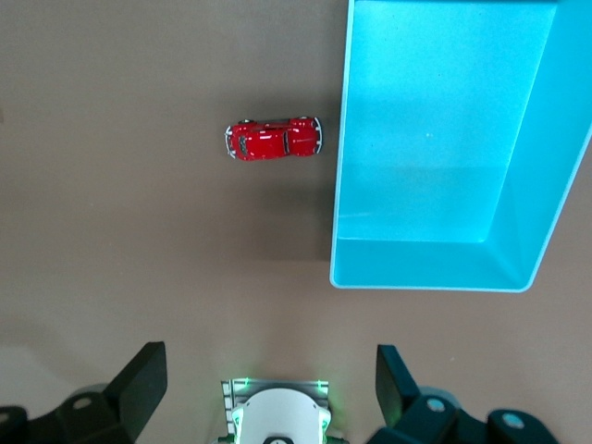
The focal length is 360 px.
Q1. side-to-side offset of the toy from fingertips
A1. 0.6 inches left

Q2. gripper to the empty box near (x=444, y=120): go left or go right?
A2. right

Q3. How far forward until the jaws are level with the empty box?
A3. 11.4 inches

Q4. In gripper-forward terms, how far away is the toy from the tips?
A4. 10.5 inches

